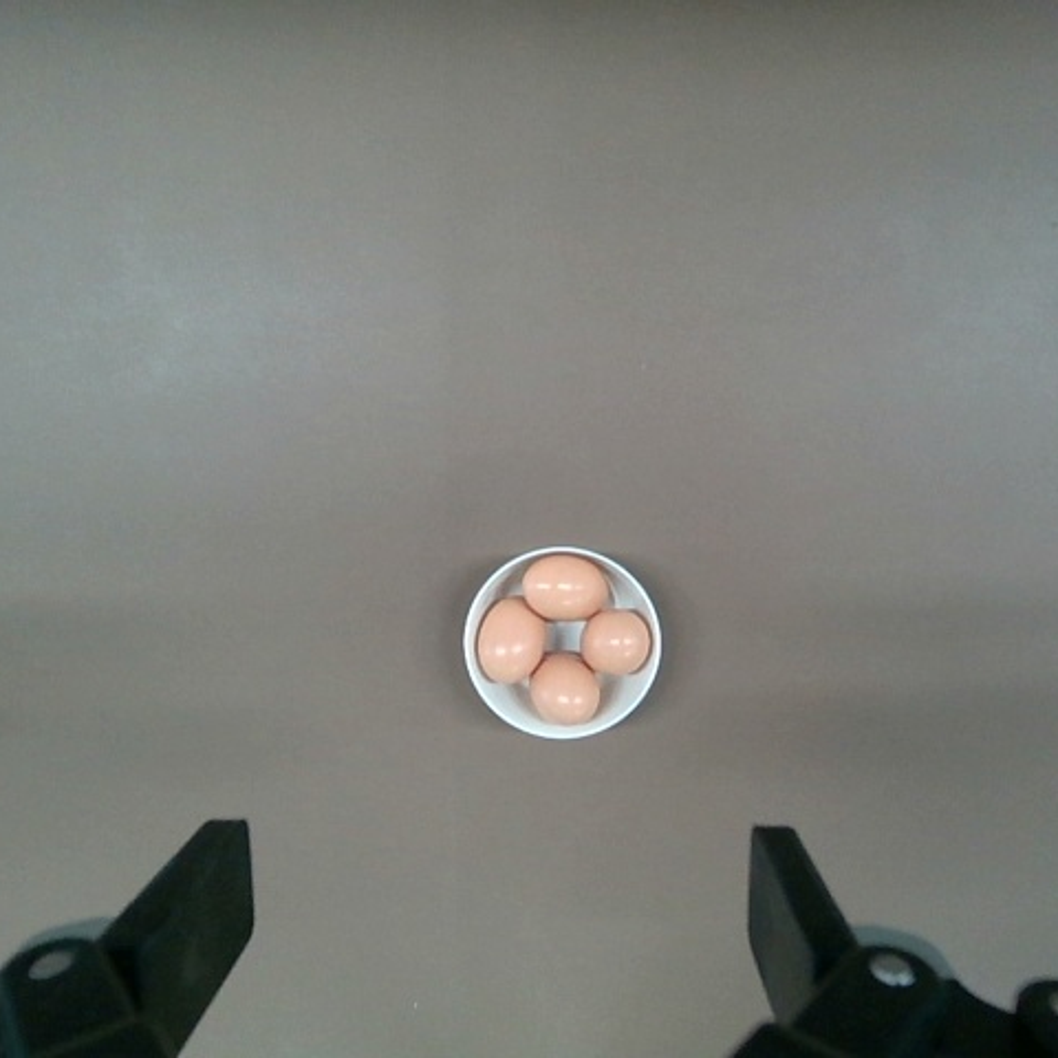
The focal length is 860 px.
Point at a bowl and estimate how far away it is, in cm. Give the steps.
Pixel: (624, 693)
Edges: (463, 643), (660, 643)
Size in pixels = 660 - 463 = 197 px
True size ≈ 12.2 cm
Distance = focal length × true size / size in pixels = 860 × 12.2 / 197 = 53.3 cm
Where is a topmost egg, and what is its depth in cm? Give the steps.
Pixel: (565, 589)
Edges: (523, 587), (607, 587)
Size in pixels = 607 - 523 = 84 px
True size ≈ 5.0 cm
Distance = focal length × true size / size in pixels = 860 × 5.0 / 84 = 51.2 cm
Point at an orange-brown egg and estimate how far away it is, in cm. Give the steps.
Pixel: (565, 693)
Edges: (564, 653), (564, 724)
Size in pixels = 724 - 653 = 71 px
True size ≈ 4.2 cm
Distance = focal length × true size / size in pixels = 860 × 4.2 / 71 = 50.9 cm
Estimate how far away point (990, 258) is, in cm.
53.6
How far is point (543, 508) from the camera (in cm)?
56.0
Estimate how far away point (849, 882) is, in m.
0.586
